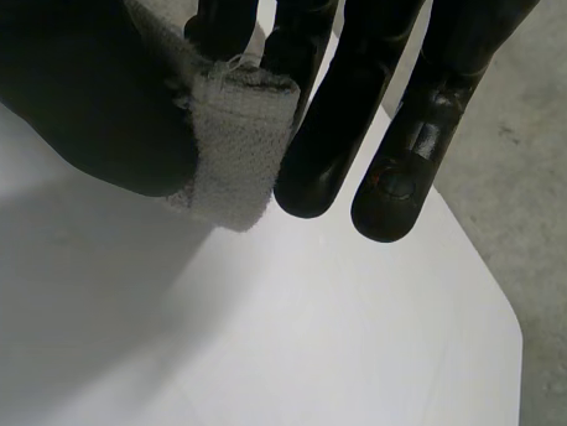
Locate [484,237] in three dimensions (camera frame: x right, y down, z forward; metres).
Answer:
(0.267, 0.033, 0.678)

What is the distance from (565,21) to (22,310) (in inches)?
24.65

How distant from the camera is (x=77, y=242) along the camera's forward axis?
0.649 feet

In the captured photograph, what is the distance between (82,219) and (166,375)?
0.08 m

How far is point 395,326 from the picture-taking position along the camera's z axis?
0.38 meters

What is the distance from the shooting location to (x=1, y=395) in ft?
0.48

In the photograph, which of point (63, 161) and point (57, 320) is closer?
point (57, 320)

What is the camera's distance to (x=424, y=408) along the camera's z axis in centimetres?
36.1

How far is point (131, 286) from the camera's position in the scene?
209 mm

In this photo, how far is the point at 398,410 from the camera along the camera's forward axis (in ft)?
1.08

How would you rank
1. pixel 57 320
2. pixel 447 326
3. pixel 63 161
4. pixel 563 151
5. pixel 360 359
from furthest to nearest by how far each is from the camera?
pixel 563 151 → pixel 447 326 → pixel 360 359 → pixel 63 161 → pixel 57 320

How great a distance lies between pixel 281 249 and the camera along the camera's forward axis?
313 mm

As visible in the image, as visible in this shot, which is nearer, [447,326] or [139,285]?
[139,285]

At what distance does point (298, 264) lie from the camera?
32.0 cm

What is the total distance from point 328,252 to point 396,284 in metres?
0.09

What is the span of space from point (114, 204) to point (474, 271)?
0.52 metres

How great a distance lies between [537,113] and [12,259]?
24.04 inches

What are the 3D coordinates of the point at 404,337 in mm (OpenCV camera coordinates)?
(93, 96, 384)

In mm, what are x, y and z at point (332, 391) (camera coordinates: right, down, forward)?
(28, 104, 283)

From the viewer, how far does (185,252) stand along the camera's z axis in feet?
0.80

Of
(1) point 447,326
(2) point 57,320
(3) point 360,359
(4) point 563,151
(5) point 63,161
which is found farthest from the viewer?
(4) point 563,151

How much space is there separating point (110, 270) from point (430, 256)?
0.39 m
